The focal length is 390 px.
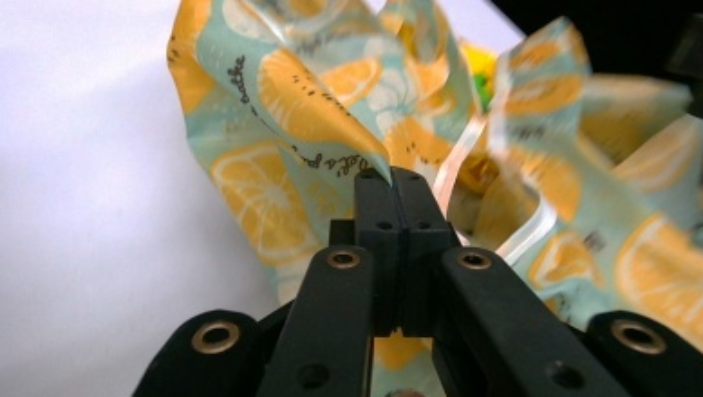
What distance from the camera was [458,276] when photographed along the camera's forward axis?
62mm

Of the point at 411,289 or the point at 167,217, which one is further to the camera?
the point at 167,217

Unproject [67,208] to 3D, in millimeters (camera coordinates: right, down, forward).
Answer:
(-115, 4, 161)

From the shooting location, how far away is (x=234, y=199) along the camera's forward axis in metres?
0.144

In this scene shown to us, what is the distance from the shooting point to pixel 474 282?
0.060 metres

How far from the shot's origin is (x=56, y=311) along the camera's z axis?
0.141 meters

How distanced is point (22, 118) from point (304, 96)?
0.149 metres

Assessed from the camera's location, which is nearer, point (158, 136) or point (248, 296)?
point (248, 296)

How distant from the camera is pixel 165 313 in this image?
151 millimetres

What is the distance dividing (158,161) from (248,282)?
7.2 cm

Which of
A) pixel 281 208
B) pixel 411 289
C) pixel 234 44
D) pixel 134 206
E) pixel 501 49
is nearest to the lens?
pixel 411 289

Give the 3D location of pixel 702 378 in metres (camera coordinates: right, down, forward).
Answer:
(0.042, 0.021, 0.045)

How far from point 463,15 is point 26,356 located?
377 mm

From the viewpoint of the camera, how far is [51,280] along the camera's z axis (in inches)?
5.73

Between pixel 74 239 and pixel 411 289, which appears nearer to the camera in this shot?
pixel 411 289

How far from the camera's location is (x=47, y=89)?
0.186m

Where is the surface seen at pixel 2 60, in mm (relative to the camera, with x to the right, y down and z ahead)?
(-164, -65, 187)

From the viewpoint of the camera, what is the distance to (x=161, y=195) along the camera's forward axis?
0.176 meters

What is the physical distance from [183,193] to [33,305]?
0.067 metres

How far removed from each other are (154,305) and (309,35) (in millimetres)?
128

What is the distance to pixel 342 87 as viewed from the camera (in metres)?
0.160

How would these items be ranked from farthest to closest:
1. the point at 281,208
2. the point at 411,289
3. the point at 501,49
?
1. the point at 501,49
2. the point at 281,208
3. the point at 411,289

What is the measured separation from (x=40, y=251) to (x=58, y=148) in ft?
0.161
